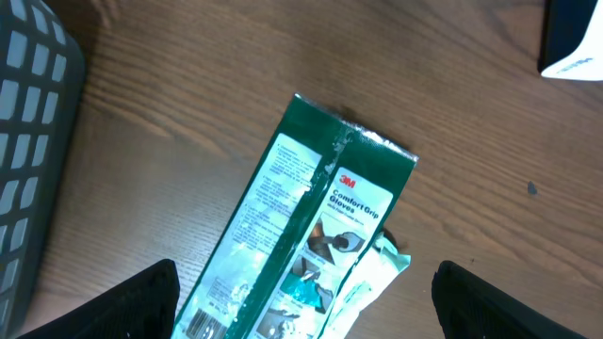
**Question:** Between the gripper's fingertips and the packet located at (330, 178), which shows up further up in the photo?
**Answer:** The packet located at (330, 178) is further up in the photo.

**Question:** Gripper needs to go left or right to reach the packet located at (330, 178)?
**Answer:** It's right for the packet located at (330, 178).

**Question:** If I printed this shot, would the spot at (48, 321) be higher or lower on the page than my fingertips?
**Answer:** The spot at (48, 321) is lower in the shot.

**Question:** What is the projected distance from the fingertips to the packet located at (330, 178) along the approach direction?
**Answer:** Roughly 19 centimetres.

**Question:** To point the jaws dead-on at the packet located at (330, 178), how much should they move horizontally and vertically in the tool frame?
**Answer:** Move the gripper 3 centimetres right and 7 centimetres down.

